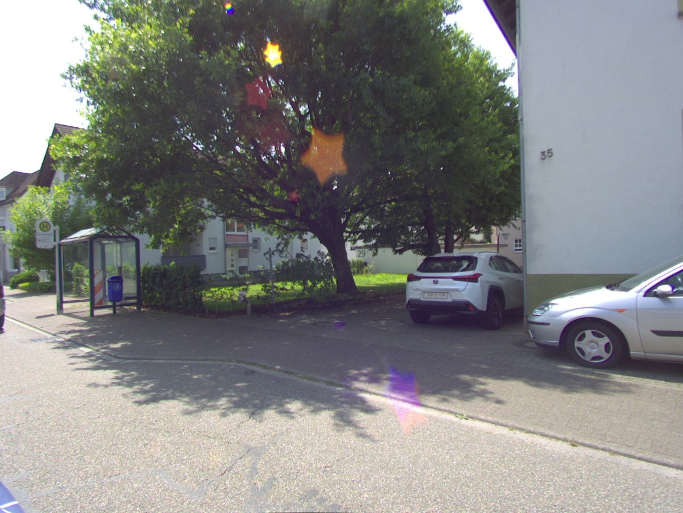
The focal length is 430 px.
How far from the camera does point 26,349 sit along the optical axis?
7615 mm

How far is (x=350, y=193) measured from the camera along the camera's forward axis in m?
13.8

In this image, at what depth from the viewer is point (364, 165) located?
12196 millimetres

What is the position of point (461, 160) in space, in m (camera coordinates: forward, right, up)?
(14.68, 4.04, 3.15)

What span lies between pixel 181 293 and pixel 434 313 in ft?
23.4

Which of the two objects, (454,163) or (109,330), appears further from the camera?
(454,163)

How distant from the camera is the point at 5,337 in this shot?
9.10 m

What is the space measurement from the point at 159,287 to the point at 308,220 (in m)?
5.29

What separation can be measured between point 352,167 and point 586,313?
8437 millimetres

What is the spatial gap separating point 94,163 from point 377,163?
24.7ft

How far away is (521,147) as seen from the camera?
7908 mm

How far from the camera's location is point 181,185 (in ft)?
32.9

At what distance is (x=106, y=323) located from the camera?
34.1ft

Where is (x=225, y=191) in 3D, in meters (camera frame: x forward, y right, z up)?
(13.62, -3.76, 2.04)

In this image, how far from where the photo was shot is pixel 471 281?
26.5 ft

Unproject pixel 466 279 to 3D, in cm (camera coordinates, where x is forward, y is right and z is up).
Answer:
(816, 233, -42)

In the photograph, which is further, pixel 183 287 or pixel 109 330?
pixel 183 287

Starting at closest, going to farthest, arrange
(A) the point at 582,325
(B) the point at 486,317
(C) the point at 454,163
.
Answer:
(A) the point at 582,325 → (B) the point at 486,317 → (C) the point at 454,163

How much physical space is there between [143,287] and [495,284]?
10.8 metres

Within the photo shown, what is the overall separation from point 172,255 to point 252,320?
20189 millimetres

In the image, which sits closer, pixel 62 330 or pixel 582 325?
pixel 582 325

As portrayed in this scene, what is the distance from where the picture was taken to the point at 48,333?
957 cm

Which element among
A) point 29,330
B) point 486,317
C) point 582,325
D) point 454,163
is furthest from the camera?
point 454,163
